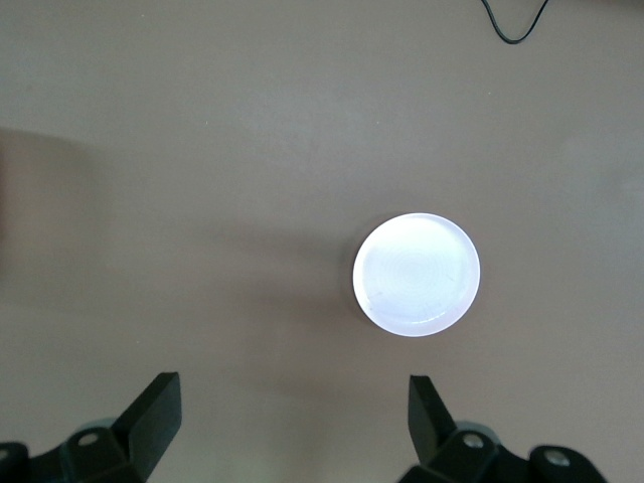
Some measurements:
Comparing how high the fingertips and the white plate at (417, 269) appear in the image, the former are lower.
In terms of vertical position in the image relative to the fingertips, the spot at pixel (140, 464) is further down.
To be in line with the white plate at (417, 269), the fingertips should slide 0.15 meters to the right.
